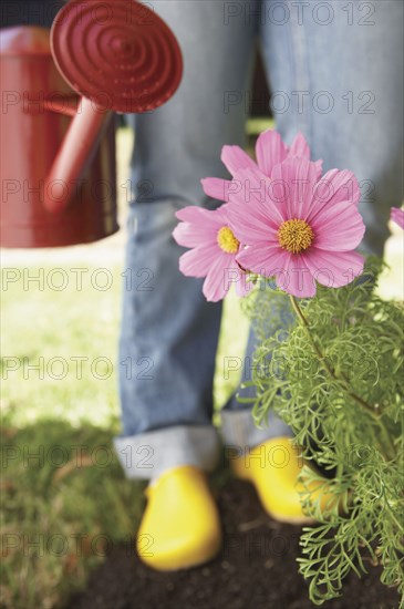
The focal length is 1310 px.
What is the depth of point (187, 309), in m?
1.088
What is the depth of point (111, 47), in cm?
85.7
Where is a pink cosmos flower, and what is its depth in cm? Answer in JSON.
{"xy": [298, 226], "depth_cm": 68.4}
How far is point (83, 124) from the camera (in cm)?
91.8
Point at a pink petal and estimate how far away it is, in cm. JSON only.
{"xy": [294, 186], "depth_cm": 68.5}
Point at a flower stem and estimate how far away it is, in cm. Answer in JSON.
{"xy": [342, 378], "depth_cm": 73.4}
